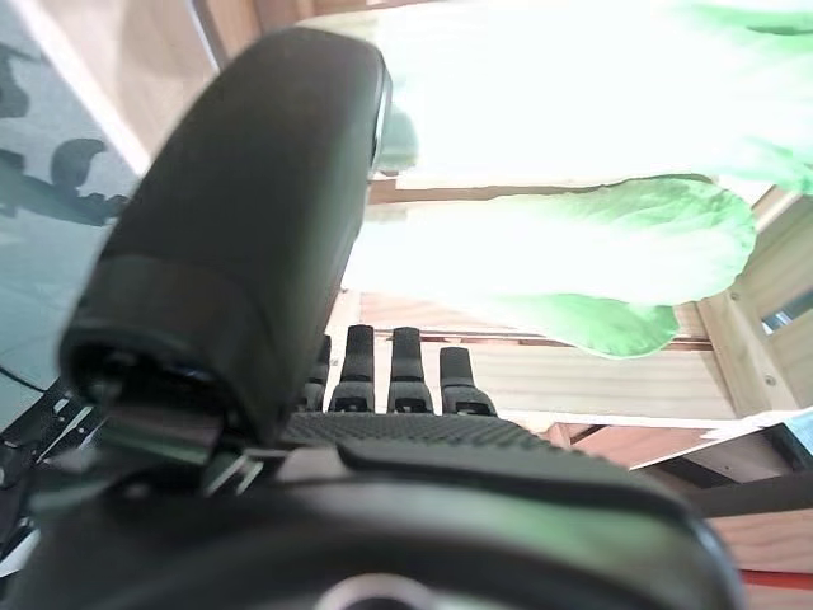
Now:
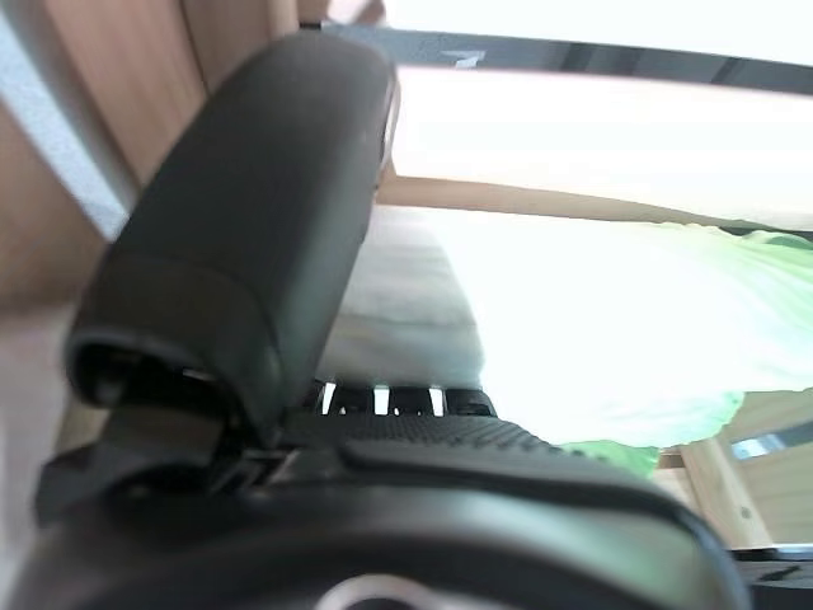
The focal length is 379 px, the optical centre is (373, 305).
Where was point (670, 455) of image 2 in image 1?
[697, 342]
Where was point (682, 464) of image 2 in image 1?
[709, 347]
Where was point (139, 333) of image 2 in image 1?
on the gripper
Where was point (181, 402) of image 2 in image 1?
on the gripper
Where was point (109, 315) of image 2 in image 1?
on the gripper
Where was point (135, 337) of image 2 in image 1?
on the gripper
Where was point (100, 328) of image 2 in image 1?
on the gripper
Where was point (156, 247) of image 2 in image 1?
on the gripper
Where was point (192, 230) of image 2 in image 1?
on the gripper
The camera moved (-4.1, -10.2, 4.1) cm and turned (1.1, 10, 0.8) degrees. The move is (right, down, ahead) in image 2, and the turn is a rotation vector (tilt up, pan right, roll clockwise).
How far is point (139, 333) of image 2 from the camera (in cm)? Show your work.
Match in image 1: it moves with the camera, so can't triangulate
Depth ~ 5.0 cm
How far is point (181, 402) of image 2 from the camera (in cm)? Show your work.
Match in image 1: it moves with the camera, so can't triangulate
Depth ~ 5.5 cm
